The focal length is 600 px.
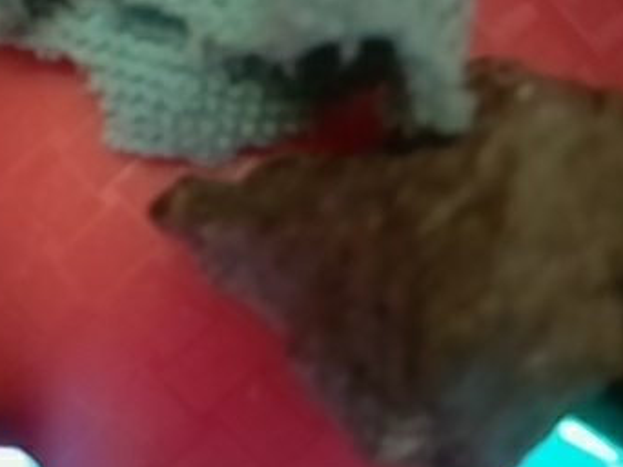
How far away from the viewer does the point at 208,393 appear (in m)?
0.067

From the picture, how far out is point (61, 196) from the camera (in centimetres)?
6.4

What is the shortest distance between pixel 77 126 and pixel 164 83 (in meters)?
0.012

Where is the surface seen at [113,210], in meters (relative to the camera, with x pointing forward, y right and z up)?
(0.065, -0.022, 0.003)

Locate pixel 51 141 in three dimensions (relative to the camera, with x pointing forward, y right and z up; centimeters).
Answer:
(6.4, -2.8, 1.0)

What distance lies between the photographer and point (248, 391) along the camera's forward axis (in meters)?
0.067

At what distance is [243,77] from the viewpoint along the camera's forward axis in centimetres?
5.9

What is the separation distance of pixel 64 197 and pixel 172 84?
18 millimetres

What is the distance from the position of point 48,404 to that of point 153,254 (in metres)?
0.021

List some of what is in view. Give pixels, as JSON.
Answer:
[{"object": "rock", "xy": [458, 281]}]

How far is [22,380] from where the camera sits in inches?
2.52

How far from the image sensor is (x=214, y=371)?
0.218ft

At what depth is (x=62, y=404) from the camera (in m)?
0.065

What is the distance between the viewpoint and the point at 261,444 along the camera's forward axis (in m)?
0.067
